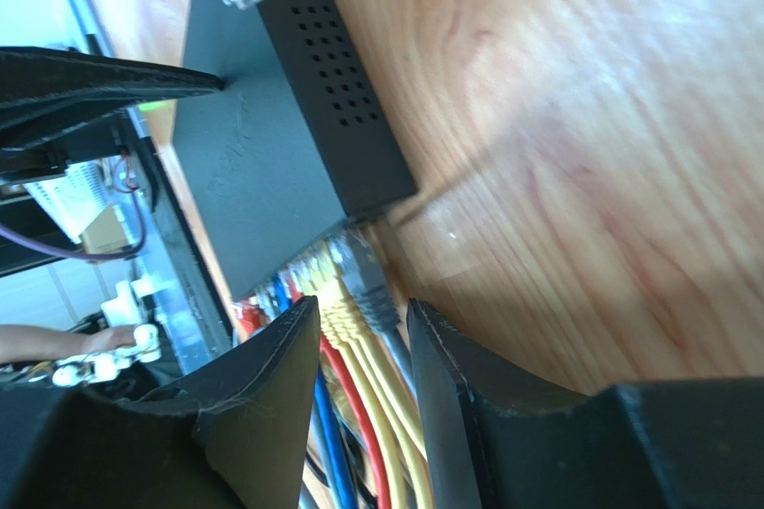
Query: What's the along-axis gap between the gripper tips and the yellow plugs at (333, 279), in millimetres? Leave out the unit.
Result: 10
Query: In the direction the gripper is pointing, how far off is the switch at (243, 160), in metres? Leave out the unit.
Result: 0.050
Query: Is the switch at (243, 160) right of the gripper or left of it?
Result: left
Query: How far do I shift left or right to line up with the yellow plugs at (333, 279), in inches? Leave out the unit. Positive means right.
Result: -0.5
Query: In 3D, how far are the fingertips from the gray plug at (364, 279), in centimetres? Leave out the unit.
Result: 1.1
